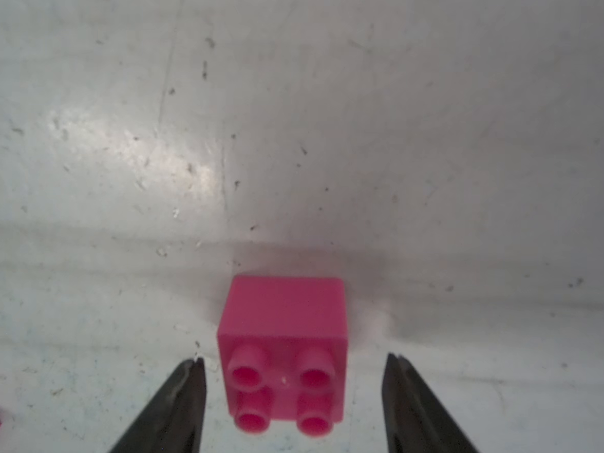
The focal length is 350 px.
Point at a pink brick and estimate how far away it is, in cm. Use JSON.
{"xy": [283, 356], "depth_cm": 8.2}
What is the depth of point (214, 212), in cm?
9.2
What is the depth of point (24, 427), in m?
0.139
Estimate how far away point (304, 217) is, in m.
0.091
